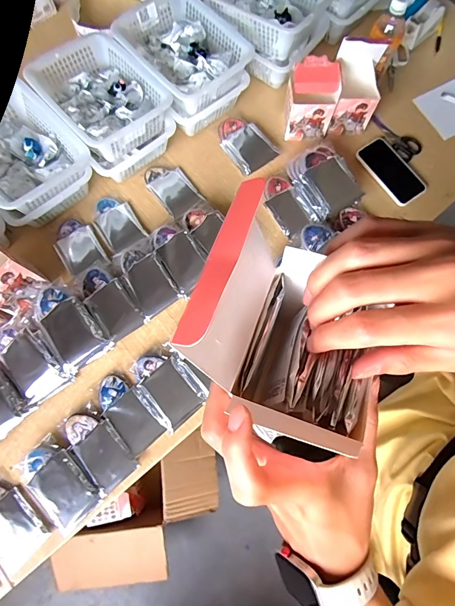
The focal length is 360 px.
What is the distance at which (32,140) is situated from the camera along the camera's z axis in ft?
2.311

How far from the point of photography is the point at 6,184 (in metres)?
0.677

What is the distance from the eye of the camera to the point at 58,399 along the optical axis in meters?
0.689

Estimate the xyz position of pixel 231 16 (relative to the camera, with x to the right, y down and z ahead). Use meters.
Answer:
(0.008, -0.598, 0.755)

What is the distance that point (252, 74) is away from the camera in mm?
870

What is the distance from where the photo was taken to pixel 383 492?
0.408 metres

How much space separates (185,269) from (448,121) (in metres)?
0.733

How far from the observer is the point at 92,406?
0.686 metres

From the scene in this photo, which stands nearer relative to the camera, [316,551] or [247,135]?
[316,551]

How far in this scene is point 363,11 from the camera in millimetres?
842

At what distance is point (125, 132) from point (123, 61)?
0.527 feet

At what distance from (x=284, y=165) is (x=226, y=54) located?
254 mm

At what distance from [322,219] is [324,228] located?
0.139 feet

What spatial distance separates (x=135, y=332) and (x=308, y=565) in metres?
0.564

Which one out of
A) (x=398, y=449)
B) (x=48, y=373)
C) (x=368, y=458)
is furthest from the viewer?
(x=48, y=373)

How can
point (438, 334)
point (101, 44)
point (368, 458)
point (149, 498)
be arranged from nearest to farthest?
1. point (438, 334)
2. point (368, 458)
3. point (101, 44)
4. point (149, 498)

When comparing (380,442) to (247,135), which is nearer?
(380,442)

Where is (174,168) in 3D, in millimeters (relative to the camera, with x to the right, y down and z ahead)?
(-119, -303, 814)

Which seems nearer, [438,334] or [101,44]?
[438,334]

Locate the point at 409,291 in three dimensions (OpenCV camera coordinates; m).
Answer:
(0.092, -0.006, 0.182)

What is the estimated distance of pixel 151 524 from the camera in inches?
43.22

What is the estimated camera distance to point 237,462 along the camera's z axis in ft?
0.574

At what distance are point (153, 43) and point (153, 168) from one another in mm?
249
